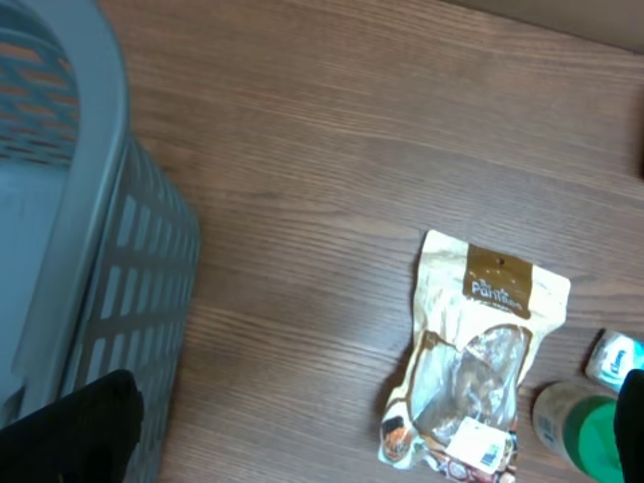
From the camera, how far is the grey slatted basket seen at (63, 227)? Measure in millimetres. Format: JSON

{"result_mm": 155}

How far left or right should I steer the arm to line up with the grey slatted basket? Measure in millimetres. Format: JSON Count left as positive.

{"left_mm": 104}

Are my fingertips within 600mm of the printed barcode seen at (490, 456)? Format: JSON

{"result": true}

